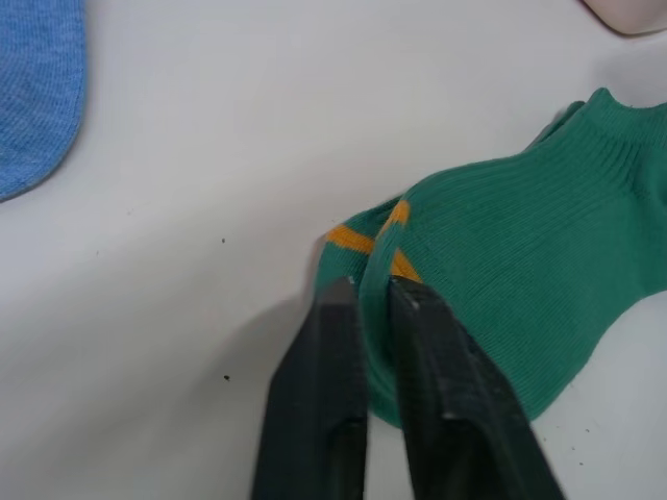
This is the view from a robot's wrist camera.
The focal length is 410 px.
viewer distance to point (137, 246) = 11 centimetres
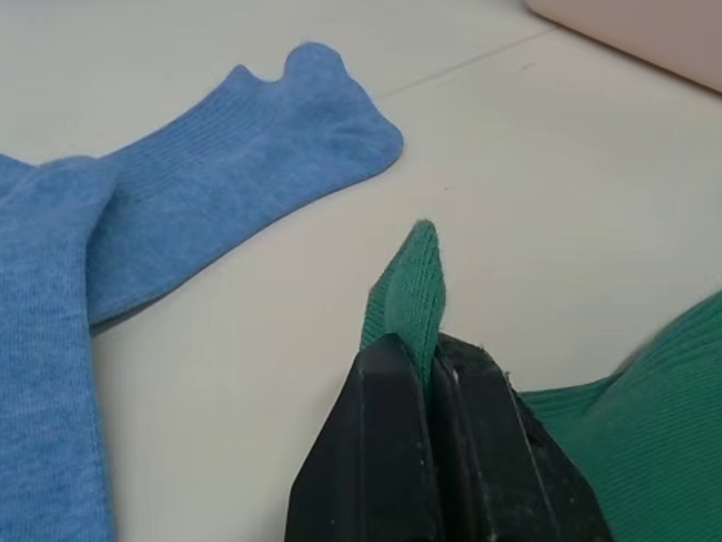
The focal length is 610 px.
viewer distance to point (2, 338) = 15 centimetres
